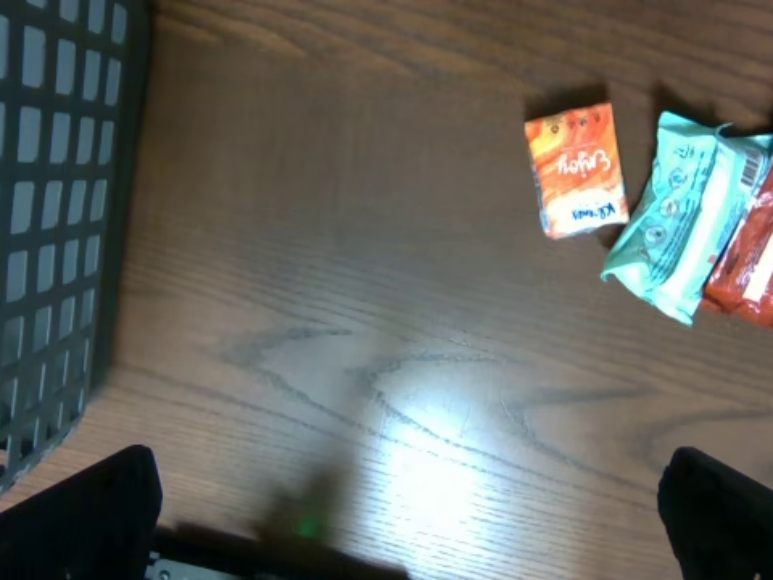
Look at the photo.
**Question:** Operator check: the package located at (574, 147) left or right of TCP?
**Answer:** right

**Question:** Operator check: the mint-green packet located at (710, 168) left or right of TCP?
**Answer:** right

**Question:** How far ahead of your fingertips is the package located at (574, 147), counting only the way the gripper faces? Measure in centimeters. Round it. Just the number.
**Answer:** 25

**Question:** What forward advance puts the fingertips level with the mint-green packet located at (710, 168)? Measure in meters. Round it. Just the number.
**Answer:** 0.23

